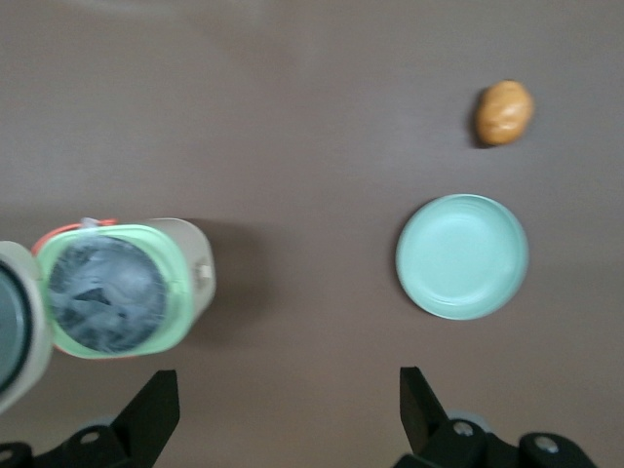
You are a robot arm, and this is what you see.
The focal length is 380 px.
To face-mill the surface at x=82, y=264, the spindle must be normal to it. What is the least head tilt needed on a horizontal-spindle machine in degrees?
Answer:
Approx. 82 deg
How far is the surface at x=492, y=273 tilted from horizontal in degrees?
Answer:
Approx. 8 deg
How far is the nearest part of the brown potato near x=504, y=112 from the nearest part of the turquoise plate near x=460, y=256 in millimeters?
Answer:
Approx. 76 millimeters
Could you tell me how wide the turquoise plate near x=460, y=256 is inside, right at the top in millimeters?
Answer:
Approx. 186 millimeters
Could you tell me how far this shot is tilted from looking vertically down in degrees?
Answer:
Approx. 8 deg
